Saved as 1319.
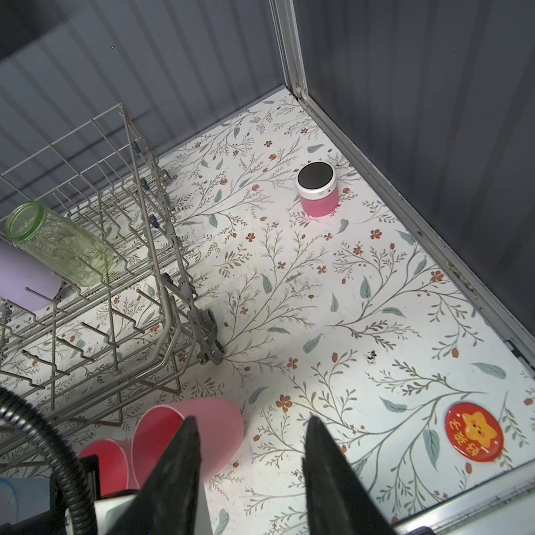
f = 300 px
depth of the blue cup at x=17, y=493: 28.2 centimetres.
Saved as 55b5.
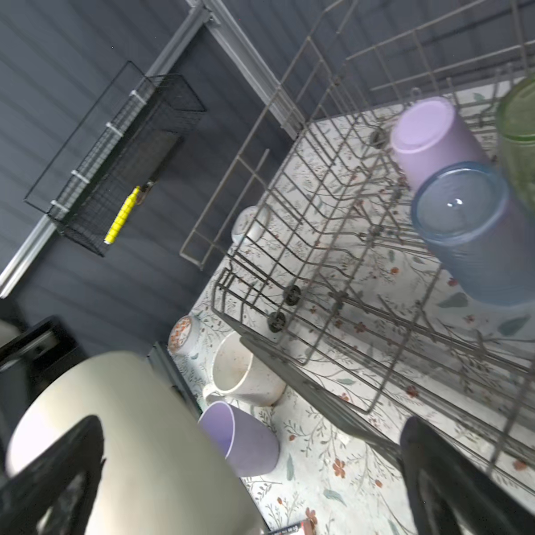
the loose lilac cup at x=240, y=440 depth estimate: 37.1 centimetres.
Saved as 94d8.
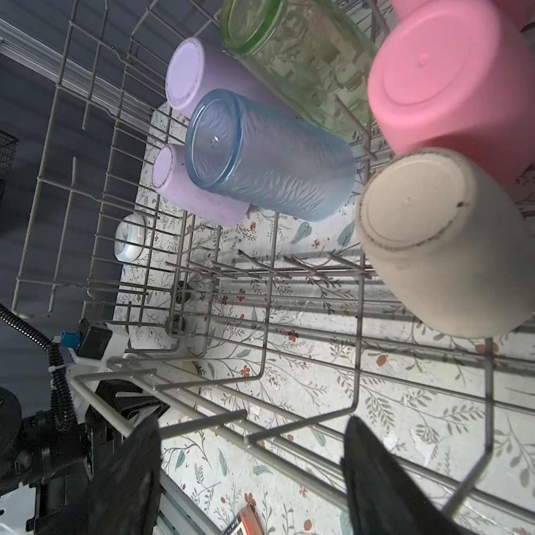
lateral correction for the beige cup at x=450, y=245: Right.
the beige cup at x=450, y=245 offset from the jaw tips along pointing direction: 4.7 centimetres.
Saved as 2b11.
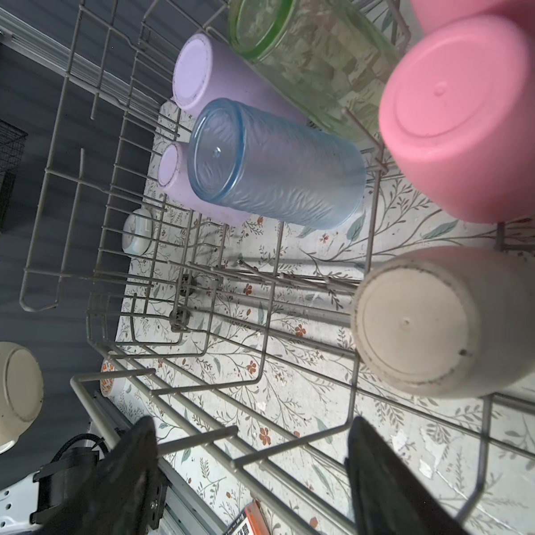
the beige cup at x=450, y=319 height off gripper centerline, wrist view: 2.0 centimetres up.
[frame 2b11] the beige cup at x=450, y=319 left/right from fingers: 7.4 centimetres right.
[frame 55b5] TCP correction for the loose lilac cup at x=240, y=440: 1.2 centimetres left and 26.6 centimetres down.
